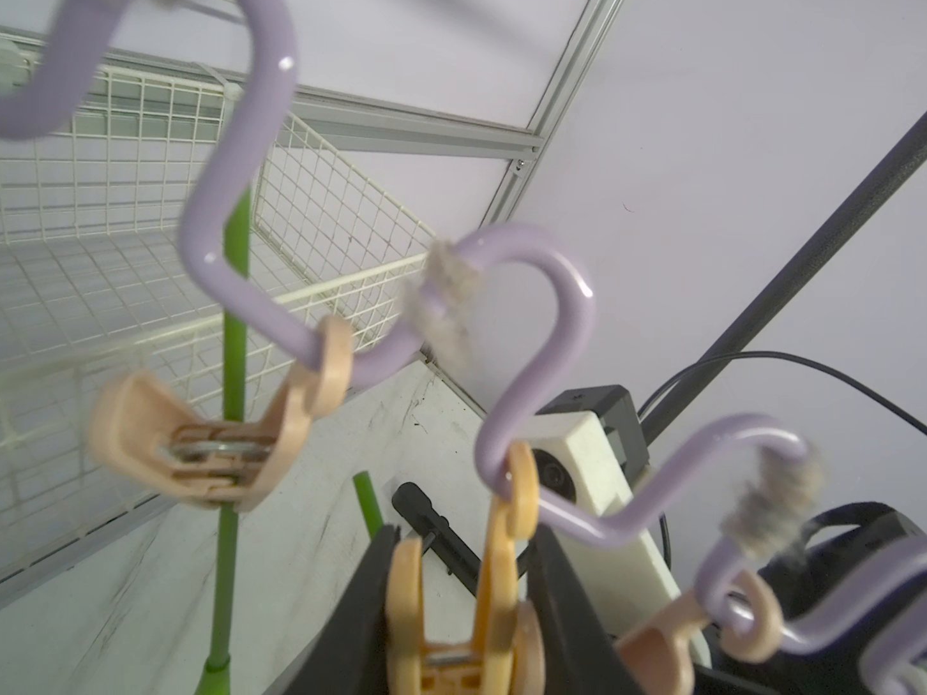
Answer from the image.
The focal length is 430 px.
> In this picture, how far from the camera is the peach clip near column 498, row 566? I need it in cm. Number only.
7.3
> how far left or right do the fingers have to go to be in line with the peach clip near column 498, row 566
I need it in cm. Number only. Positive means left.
-0.5
